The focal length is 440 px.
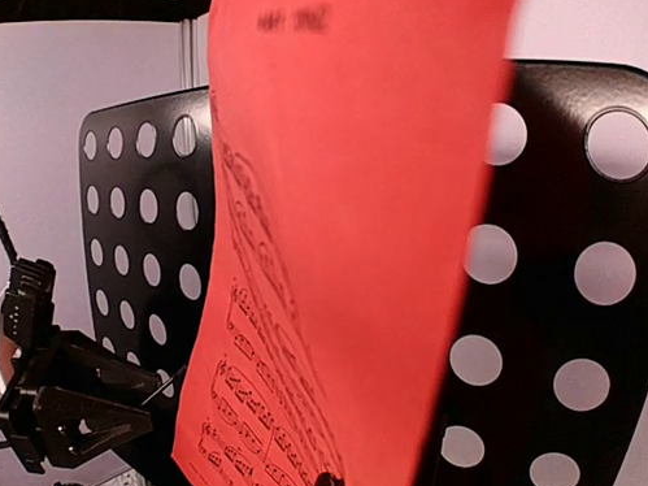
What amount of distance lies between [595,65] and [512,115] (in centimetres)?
3.5

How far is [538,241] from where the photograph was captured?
0.465ft

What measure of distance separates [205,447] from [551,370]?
0.668ft

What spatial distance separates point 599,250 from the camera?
0.13m

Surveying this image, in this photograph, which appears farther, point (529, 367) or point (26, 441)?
point (26, 441)

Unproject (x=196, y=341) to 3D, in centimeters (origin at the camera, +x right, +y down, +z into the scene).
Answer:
(-8.0, 6.1, 26.6)

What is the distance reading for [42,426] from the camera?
23.2 centimetres

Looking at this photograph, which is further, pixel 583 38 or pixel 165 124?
pixel 583 38

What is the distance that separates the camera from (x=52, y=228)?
736mm

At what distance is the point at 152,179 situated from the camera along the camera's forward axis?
0.878 ft

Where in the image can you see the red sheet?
(339, 213)

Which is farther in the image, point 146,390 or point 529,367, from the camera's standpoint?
point 146,390

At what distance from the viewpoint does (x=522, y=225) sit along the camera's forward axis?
0.473ft

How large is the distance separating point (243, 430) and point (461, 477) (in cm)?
11.3

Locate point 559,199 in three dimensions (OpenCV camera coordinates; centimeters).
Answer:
(7.9, -1.5, 13.5)

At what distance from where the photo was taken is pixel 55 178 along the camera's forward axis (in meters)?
0.73

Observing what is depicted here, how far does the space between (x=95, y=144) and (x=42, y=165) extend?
52.3cm

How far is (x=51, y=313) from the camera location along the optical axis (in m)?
0.27
